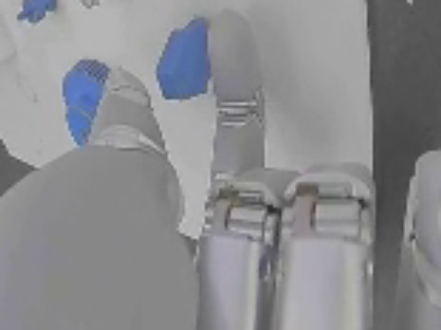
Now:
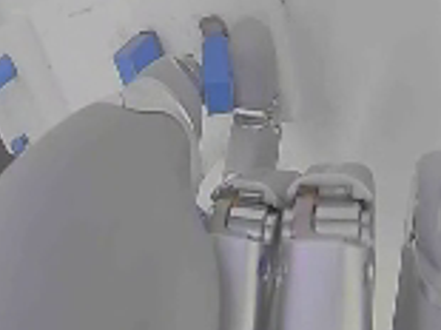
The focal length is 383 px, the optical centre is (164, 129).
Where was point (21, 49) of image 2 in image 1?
out of view
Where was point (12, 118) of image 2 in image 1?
out of view
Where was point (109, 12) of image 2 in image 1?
out of view
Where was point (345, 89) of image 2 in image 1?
out of view
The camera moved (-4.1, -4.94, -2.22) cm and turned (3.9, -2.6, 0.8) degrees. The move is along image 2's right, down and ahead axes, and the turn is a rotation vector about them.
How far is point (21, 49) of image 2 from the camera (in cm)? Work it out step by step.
Match in image 1: out of view, so can't triangulate
Depth ≈ 24.6 cm
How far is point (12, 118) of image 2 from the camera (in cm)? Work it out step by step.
Match in image 1: out of view, so can't triangulate
Depth ≈ 31.9 cm
